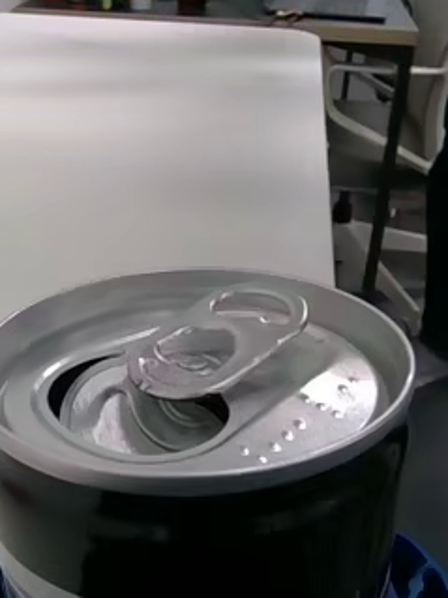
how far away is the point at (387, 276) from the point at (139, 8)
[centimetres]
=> around 84.0 cm
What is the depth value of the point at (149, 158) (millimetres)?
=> around 439 mm
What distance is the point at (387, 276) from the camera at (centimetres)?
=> around 179.9 cm
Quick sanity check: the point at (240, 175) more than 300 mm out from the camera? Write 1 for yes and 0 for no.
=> 1
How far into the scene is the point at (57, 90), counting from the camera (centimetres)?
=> around 55.7 cm
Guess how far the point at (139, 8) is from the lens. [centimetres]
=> around 150.3 cm
